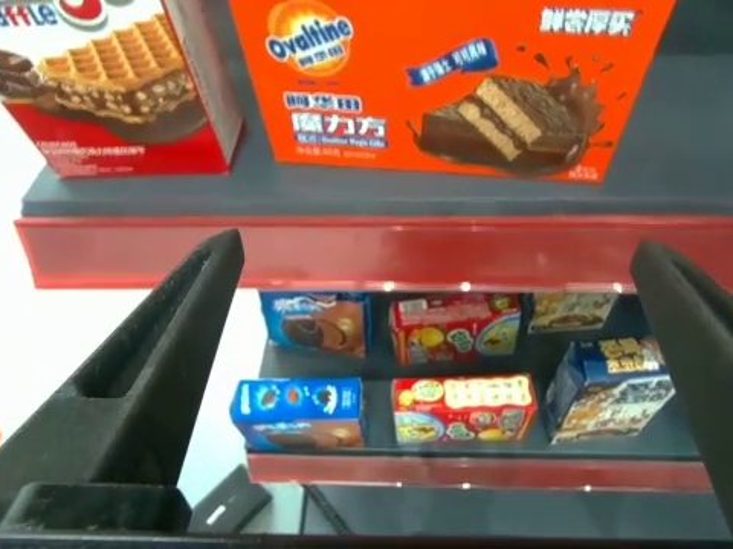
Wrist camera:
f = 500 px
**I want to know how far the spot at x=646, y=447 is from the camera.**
About 51.6 centimeters

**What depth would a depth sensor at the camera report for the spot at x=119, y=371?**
About 8.9 centimeters

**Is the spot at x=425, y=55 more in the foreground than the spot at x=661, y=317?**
No

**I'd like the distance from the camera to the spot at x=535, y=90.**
About 18.7 centimeters

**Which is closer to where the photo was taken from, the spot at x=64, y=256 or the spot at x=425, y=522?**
The spot at x=64, y=256

